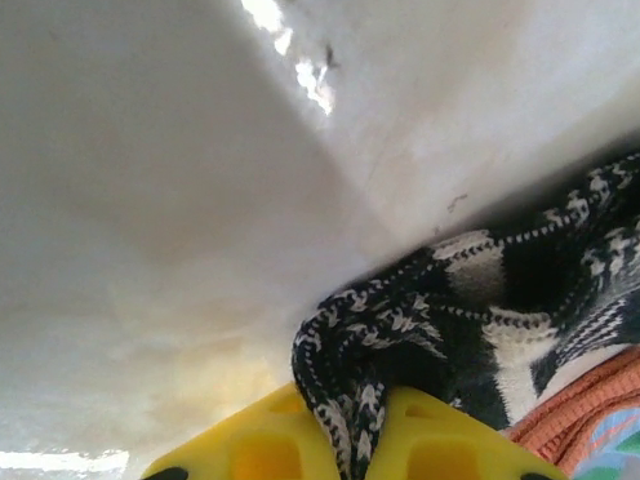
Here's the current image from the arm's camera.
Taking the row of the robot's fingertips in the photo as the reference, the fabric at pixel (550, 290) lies above it.
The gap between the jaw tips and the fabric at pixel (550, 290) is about 4.3 centimetres.
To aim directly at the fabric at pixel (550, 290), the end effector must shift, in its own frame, up.
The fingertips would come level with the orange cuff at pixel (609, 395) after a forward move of 8.6 centimetres.
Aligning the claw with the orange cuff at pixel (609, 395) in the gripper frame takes 10.5 centimetres to the right and 7.8 centimetres down.
